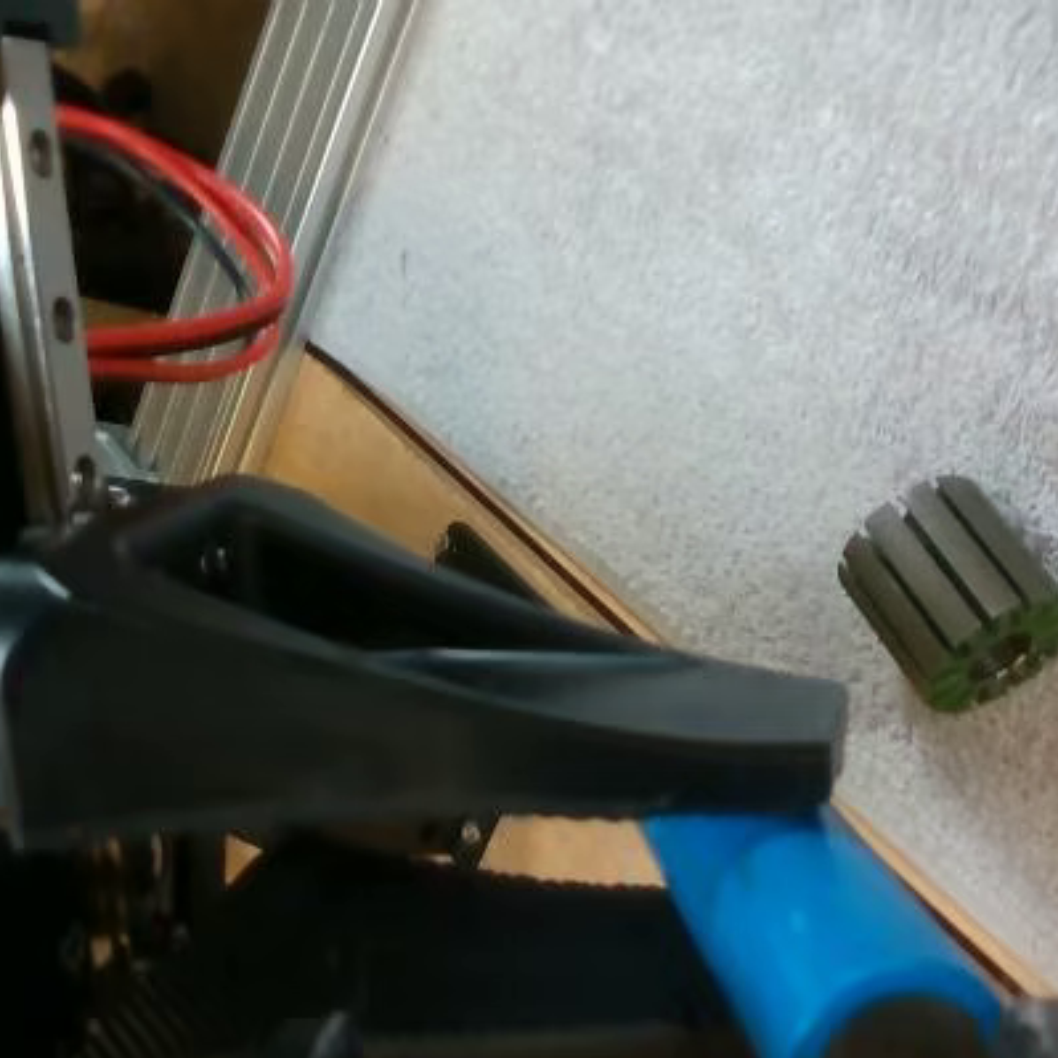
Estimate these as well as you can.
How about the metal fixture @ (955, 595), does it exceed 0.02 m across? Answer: Yes
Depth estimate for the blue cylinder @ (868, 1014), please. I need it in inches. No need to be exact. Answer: 5 in.
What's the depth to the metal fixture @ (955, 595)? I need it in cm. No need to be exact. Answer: Its depth is about 36 cm.
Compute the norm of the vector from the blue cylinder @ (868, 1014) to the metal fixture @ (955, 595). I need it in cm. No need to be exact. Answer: approx 26 cm
